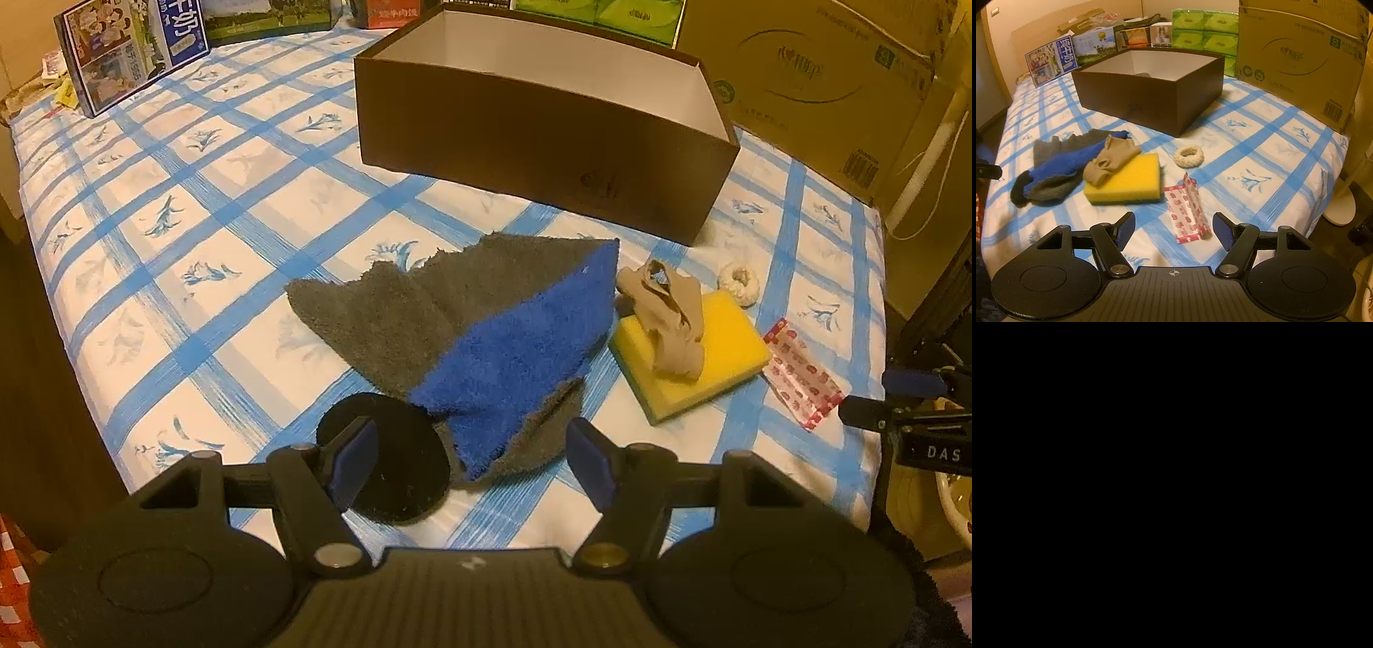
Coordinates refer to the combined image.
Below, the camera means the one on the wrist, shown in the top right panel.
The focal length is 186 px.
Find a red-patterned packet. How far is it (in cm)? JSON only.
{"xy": [1187, 211], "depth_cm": 25.0}
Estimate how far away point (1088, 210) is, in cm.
25.6
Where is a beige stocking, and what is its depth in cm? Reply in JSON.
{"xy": [1110, 158], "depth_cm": 26.0}
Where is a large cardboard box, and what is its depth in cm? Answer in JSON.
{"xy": [1298, 57], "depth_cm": 33.9}
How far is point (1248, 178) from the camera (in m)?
0.281
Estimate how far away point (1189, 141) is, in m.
0.347
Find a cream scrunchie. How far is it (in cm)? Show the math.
Position in the image: (1189, 156)
Edges: (1173, 160), (1203, 153)
Apparent size = sqrt((1203 - 1173)^2 + (160 - 153)^2) = 31 px
Real size: about 5.1 cm
Distance = focal length * real size / apparent size = 186 * 5.1 / 31 = 30.6 cm
